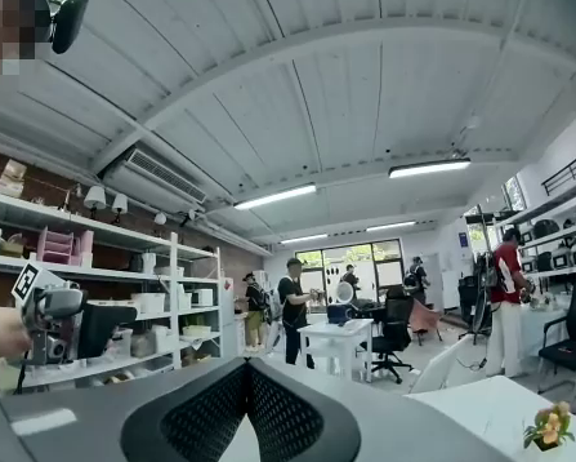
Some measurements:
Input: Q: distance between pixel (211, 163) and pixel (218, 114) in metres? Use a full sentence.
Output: The distance separating pixel (211, 163) and pixel (218, 114) is roughly 0.80m.
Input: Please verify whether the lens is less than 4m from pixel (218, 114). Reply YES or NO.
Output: YES
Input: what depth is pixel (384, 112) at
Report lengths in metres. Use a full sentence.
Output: The camera sees pixel (384, 112) at a depth of 1.96m.
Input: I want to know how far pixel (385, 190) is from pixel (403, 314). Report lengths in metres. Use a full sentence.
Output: The 3D distance between pixel (385, 190) and pixel (403, 314) comes to 2.35m.
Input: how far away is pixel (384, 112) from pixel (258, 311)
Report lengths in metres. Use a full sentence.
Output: The distance from pixel (258, 311) to pixel (384, 112) is 3.78m.
